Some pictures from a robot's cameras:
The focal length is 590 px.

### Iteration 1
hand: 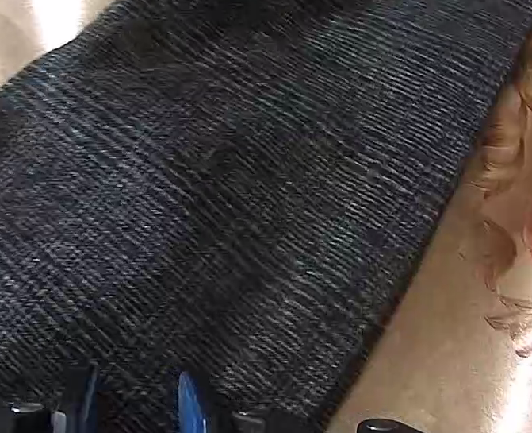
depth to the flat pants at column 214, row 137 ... 184 millimetres
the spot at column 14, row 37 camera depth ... 221 millimetres

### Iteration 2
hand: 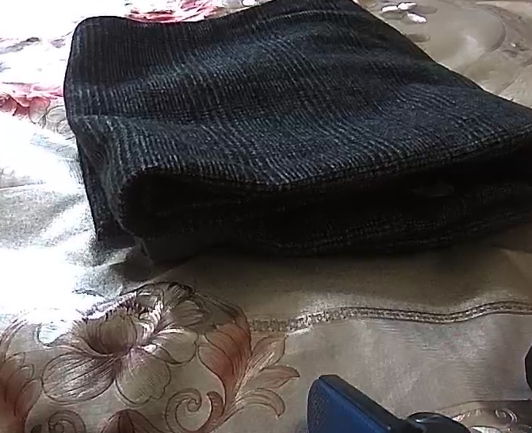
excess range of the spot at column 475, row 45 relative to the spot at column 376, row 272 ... 205 millimetres
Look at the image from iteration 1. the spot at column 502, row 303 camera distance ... 181 millimetres
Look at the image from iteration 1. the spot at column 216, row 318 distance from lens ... 158 millimetres
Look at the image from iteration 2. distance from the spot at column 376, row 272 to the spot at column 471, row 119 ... 100 millimetres
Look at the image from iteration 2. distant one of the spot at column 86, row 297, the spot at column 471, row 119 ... the spot at column 471, row 119
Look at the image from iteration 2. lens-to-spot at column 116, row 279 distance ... 247 millimetres
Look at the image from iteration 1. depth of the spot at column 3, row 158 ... 168 millimetres
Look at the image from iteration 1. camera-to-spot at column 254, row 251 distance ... 170 millimetres
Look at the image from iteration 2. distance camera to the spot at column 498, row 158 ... 275 millimetres
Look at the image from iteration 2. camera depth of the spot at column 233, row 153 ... 254 millimetres
